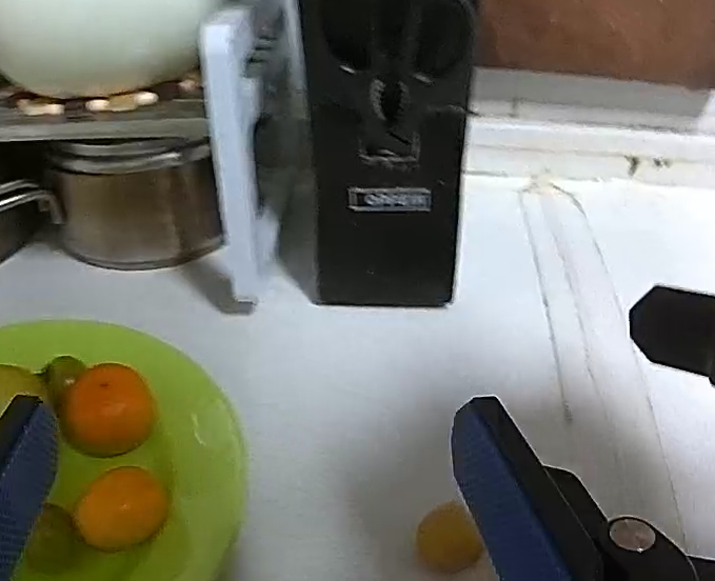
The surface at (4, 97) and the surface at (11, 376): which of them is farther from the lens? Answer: That's the surface at (4, 97).
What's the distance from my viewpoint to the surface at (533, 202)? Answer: Its depth is about 49.1 centimetres.
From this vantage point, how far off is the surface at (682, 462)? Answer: Roughly 28.6 centimetres from the viewpoint.
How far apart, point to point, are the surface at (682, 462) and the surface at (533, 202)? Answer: They're about 25.6 centimetres apart.
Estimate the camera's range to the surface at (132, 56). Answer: Roughly 29.6 centimetres.
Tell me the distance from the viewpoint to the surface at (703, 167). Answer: Approximately 50.5 centimetres.
